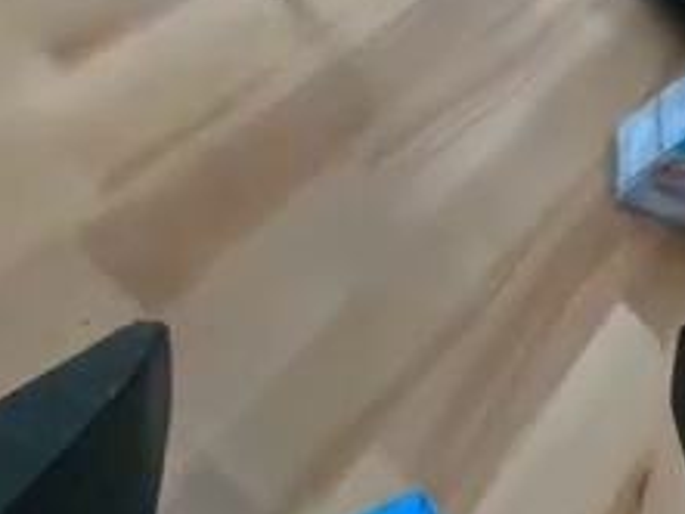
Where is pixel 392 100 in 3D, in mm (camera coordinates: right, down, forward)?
(22, -70, 446)

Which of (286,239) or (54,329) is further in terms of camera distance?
(286,239)

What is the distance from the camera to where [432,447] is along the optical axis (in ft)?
1.257

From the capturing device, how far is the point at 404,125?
44.3 centimetres

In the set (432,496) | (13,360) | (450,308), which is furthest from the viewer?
(450,308)

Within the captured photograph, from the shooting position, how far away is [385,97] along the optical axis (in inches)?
17.53

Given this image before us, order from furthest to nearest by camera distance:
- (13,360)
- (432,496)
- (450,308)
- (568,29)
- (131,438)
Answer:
(568,29)
(450,308)
(432,496)
(13,360)
(131,438)

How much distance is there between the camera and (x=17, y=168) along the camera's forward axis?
35.2cm

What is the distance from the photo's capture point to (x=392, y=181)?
1.403ft

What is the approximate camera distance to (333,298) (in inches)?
15.33

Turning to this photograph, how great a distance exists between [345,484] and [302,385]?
0.125 ft

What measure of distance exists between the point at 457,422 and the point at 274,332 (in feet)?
0.265

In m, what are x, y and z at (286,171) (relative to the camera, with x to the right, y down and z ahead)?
(-0.023, -0.035, 0.404)

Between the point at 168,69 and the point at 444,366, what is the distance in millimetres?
161

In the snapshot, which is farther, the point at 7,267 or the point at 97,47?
the point at 97,47

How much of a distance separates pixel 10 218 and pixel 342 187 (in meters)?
0.134

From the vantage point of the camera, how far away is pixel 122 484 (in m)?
0.090

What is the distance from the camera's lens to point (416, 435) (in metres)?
0.382

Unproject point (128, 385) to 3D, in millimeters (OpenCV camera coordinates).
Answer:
(-19, 11, 89)

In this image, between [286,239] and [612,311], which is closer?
[286,239]

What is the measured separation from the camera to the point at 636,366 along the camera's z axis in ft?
1.466

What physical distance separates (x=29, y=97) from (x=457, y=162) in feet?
0.613

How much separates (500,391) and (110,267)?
6.41 inches
